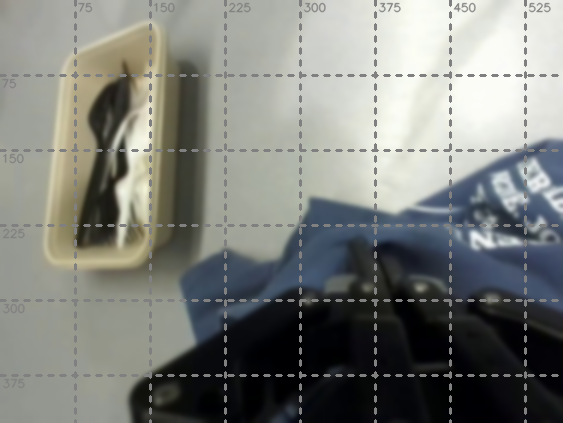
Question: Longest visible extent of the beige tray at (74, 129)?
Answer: I'd put the beige tray at (74, 129) at 0.221 m.

